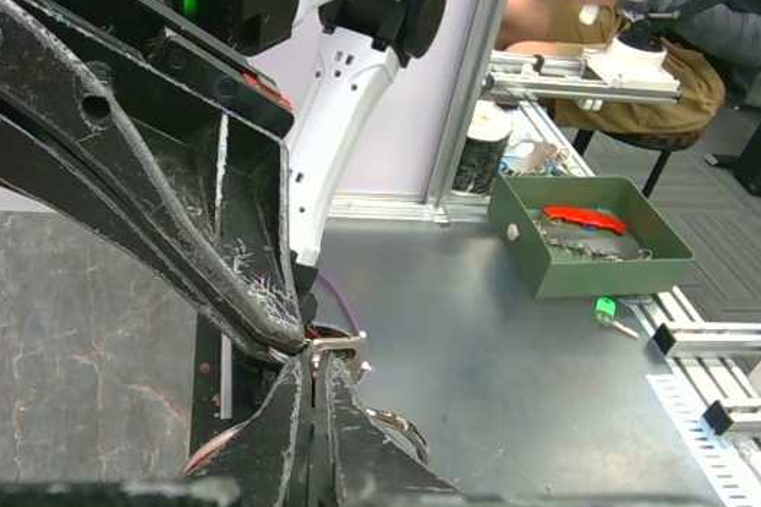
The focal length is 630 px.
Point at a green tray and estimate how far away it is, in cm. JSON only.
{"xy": [562, 273], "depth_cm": 74.1}
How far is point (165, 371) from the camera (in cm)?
61.6
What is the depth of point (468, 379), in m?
0.66
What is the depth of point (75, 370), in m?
0.60
